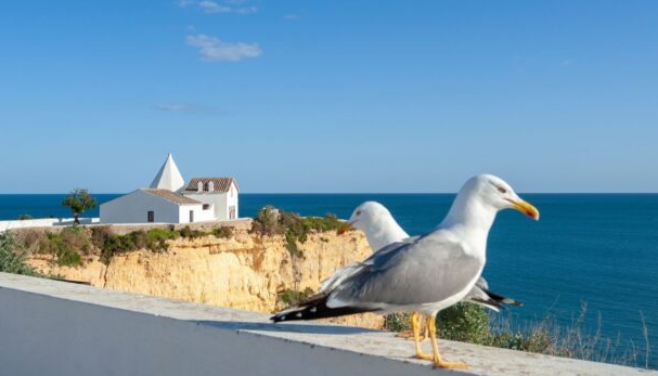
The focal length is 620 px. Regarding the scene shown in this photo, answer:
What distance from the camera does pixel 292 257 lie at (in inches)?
1283

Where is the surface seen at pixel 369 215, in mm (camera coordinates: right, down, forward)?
(218, 148, 3363)

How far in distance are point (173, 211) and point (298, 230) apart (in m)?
6.86

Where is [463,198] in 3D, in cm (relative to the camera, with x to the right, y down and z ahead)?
(53, 4, 242)

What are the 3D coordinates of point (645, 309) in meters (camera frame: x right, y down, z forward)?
(17.53, 6.73, 34.39)

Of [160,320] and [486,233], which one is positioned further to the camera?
[160,320]

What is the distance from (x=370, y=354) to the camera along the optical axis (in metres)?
2.37

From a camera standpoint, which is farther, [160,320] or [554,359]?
[160,320]

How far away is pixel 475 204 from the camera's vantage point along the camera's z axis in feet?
7.90

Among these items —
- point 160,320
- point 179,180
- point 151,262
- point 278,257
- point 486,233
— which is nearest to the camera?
point 486,233

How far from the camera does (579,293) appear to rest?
134ft

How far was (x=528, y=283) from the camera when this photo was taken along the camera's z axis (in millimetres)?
43775

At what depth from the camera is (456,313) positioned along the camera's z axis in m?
10.1

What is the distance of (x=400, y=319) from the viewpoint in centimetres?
1125

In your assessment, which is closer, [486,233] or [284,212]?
[486,233]

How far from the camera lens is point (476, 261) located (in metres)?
2.30

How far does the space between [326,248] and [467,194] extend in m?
32.9

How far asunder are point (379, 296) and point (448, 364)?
0.34 m

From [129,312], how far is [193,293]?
78.7ft

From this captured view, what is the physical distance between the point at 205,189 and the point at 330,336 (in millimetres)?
39252

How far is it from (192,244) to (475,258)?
26.2 meters

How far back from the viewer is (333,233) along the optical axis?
1382 inches

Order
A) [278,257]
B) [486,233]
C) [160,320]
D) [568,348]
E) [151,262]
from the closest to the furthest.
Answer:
[486,233], [160,320], [568,348], [151,262], [278,257]
